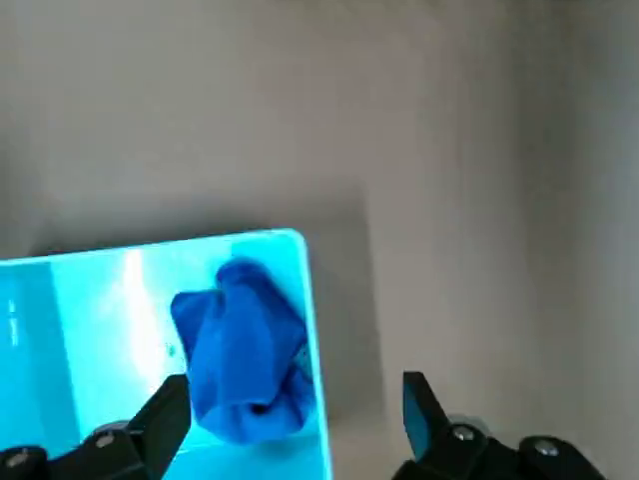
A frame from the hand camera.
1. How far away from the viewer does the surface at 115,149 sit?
39.3 centimeters
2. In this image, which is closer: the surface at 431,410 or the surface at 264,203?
the surface at 431,410
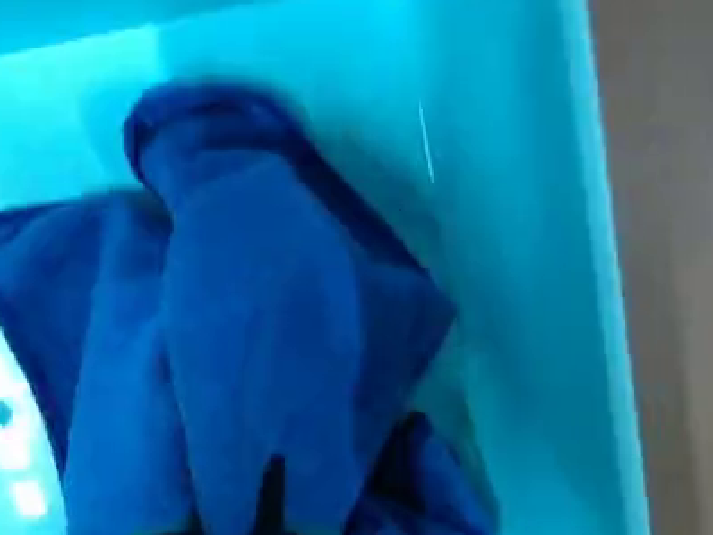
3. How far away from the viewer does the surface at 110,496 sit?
14.6 centimeters
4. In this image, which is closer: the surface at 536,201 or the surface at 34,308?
the surface at 536,201
